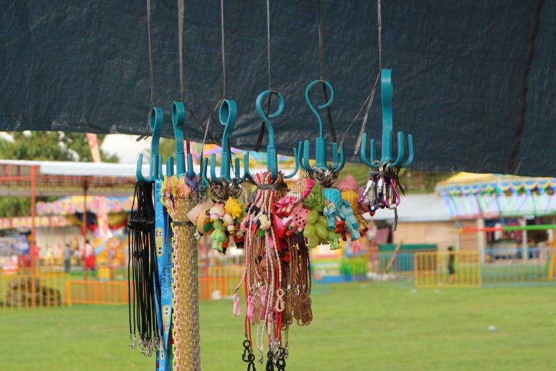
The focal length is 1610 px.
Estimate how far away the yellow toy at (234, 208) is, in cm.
427.3
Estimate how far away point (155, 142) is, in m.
4.738
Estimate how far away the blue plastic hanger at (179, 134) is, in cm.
446.5
